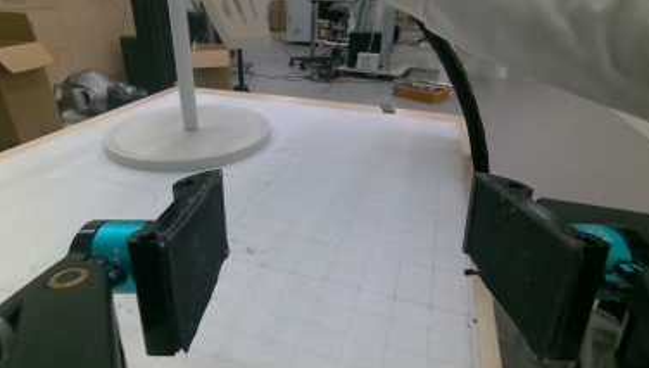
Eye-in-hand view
Query: Could you estimate how far the slotted blade at 230,6 is from the camera? Use centimetres. A rough figure will do. Spell it out.
Result: thirty-four centimetres
Query: Depth estimate for the surface at 233,23, please. Use centimetres. A rough figure will do. Spell it out.
Result: thirty-five centimetres
Query: I want to know how far the surface at 201,137 is from the camera. Use centimetres. A rough figure will do. Spell it out.
Result: forty-six centimetres
